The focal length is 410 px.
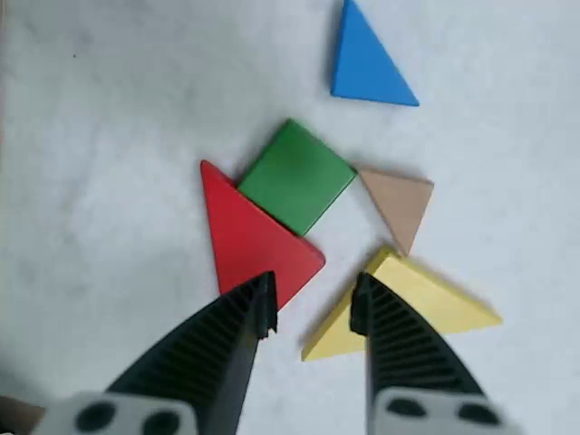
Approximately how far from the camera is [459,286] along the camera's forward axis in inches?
7.86

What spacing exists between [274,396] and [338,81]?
0.167 meters

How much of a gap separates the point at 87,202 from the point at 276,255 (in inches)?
3.28

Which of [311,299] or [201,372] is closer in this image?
[201,372]

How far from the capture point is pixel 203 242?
184 millimetres

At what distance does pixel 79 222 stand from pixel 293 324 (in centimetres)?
10.9

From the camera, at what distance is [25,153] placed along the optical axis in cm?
16.4

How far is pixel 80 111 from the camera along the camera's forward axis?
0.159 meters

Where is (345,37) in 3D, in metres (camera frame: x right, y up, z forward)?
(0.017, 0.064, 0.146)

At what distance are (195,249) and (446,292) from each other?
11.7 cm

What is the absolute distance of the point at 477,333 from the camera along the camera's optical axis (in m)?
0.212

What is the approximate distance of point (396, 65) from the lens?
0.158 metres

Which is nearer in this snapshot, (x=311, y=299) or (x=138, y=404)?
(x=138, y=404)

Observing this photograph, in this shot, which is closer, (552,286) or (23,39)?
(23,39)

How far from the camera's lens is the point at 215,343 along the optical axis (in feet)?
0.309

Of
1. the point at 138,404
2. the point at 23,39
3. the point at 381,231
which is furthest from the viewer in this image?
the point at 381,231

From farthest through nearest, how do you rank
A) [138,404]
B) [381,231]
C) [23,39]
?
[381,231] > [23,39] > [138,404]

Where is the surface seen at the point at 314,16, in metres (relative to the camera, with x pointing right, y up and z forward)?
(0.006, 0.073, 0.150)

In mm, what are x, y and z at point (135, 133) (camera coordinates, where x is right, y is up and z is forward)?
(-65, 34, 163)

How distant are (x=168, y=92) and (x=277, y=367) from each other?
0.474 feet

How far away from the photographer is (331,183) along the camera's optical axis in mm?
165

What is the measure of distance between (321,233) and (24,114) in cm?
12.8

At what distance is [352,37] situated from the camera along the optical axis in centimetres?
14.6
